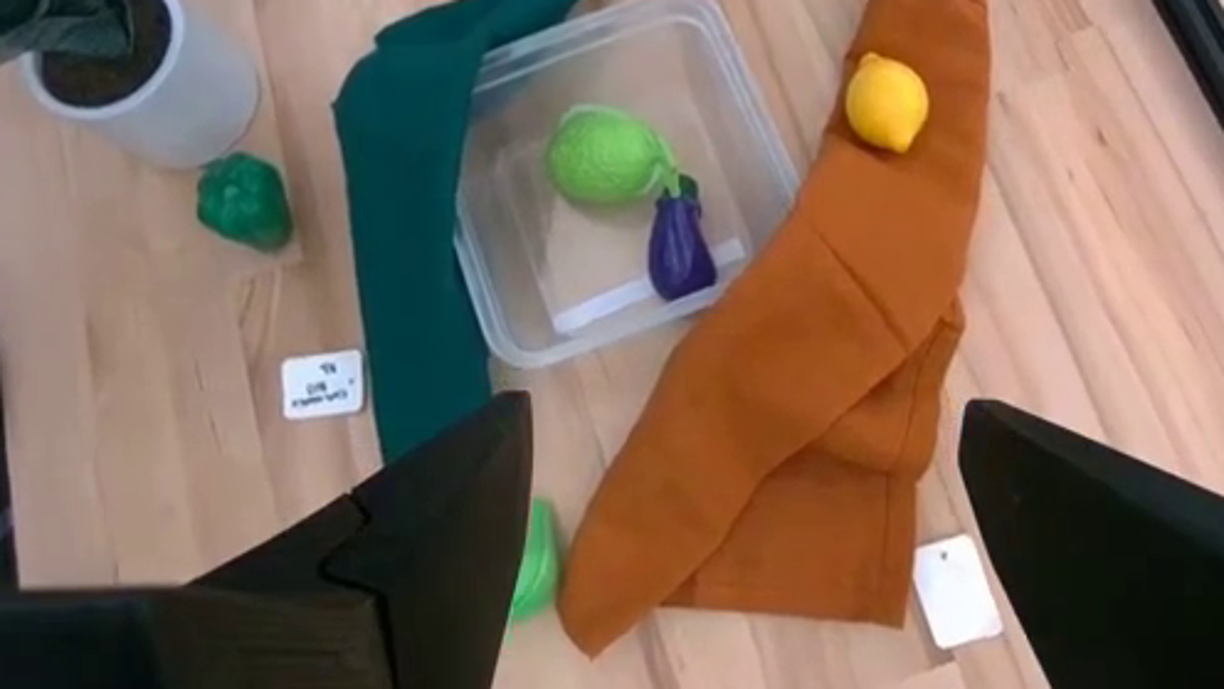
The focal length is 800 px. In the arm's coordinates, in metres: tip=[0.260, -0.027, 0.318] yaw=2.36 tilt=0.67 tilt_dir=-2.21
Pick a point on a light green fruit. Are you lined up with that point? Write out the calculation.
Light green fruit: at (605, 159)
Spot straight below the gripper: (751, 516)
Error right in the picture ≈ -0.072 m
Error up in the picture ≈ 0.183 m
Picture right, in the arm's axes = (cos(yaw), sin(yaw)) = (cos(2.36), sin(2.36)) = (-0.710, 0.704)
Picture up, in the arm's axes = (-sin(yaw), cos(yaw)) = (-0.704, -0.710)
Move = error right × picture right + error up × picture up = -0.072 × (-0.710, 0.704) + 0.183 × (-0.704, -0.710) = (-0.078, -0.181) m
Target = tip + move = (0.260, -0.027) + (-0.078, -0.181) = (0.182, -0.208) m
Length of the move = √((-0.078)² + (-0.181)²) = 0.197 m
Lined up (within 0.02 m)? 0.197 ≥ 0.02, so no
